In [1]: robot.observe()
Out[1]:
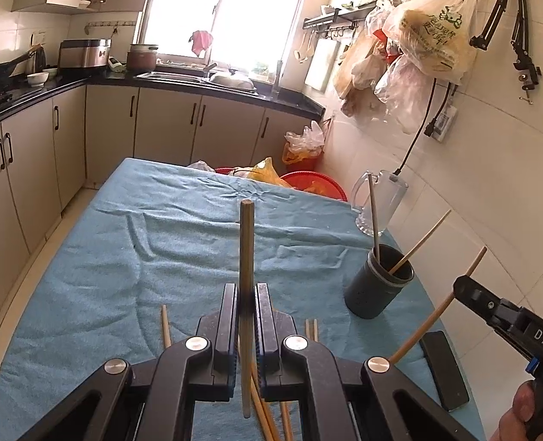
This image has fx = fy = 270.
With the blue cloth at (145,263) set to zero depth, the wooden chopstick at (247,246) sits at -9.4 inches.
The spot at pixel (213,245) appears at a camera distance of 16.7 inches.
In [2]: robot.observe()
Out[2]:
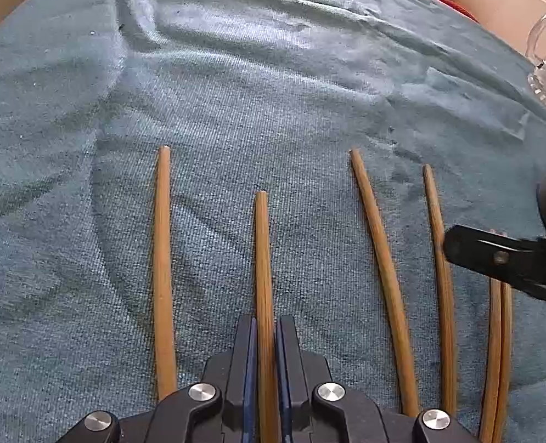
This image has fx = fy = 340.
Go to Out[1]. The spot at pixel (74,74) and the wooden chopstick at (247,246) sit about 66.9 inches from each other.
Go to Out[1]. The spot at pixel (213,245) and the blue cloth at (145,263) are 4.7 inches apart.
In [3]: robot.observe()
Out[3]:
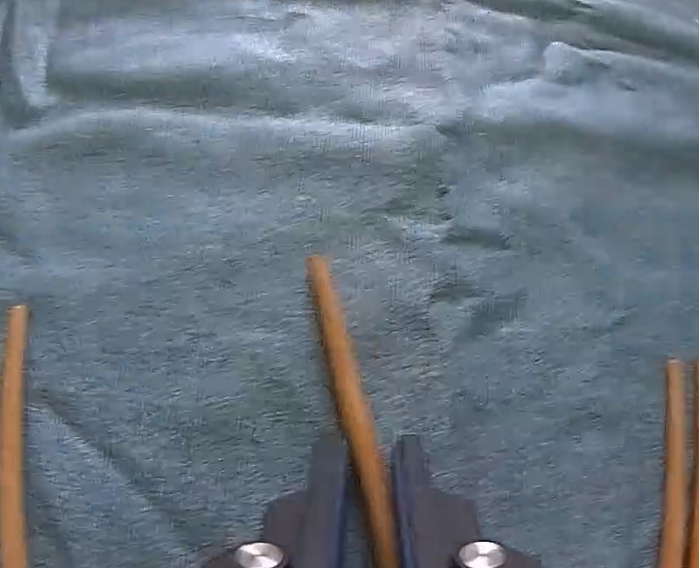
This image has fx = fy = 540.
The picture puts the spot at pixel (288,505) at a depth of 3.7 inches.
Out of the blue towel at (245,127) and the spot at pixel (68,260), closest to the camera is the spot at pixel (68,260).
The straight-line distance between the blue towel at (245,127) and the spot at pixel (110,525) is 5.1 inches.
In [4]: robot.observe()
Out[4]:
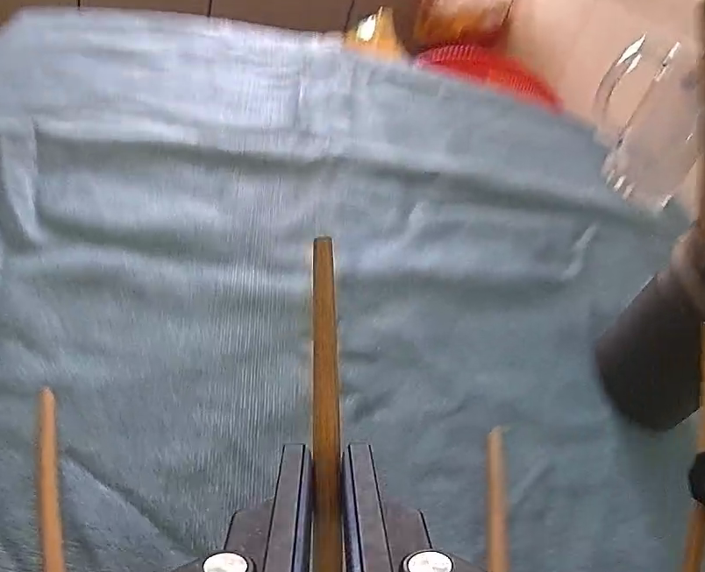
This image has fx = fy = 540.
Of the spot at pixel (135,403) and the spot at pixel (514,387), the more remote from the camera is the spot at pixel (514,387).
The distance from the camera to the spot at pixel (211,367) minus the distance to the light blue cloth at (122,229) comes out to -1.4 inches.
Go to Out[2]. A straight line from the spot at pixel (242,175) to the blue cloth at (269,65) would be 3.4 inches long.
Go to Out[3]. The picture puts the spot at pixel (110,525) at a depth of 4.4 inches.
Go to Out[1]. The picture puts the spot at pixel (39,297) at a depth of 8.8 inches.
